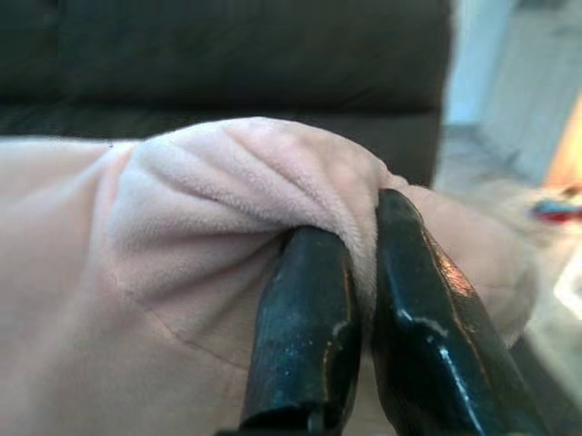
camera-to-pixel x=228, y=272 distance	84 mm
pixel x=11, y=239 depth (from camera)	92 mm
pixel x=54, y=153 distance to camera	117 mm
